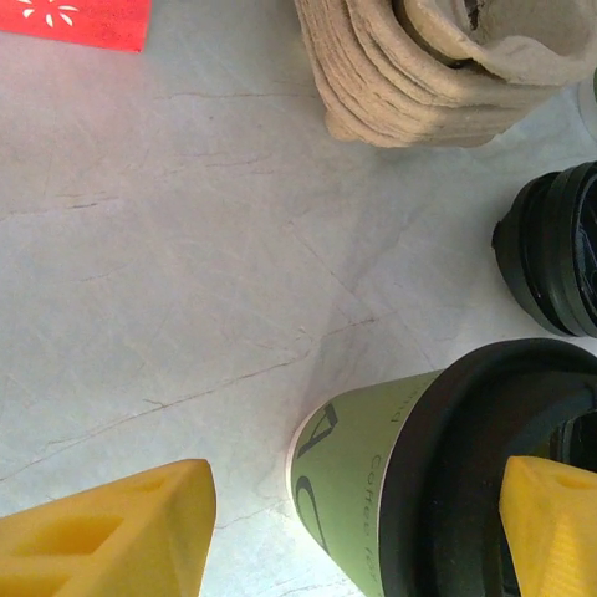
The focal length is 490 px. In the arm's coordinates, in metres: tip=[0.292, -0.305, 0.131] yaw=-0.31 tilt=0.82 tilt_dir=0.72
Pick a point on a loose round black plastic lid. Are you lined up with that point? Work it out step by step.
Loose round black plastic lid: at (578, 250)
Going straight down, the gripper lands at: (218, 448)
Offset right in the picture ≈ 0.146 m
Offset up in the picture ≈ 0.085 m
Picture right, in the arm's axes = (cos(yaw), sin(yaw)) = (cos(-0.31), sin(-0.31)) = (0.952, -0.305)
Picture up, in the arm's axes = (-sin(yaw), cos(yaw)) = (0.305, 0.952)
Move = offset right × picture right + offset up × picture up = 0.146 × (0.952, -0.305) + 0.085 × (0.305, 0.952) = (0.165, 0.036) m
Goal = tip + move = (0.292, -0.305) + (0.165, 0.036) = (0.457, -0.269) m
Distance to move = √(0.165² + 0.036²) = 0.169 m
Lined up (within 0.02 m)? 0.169 ≥ 0.02, so no
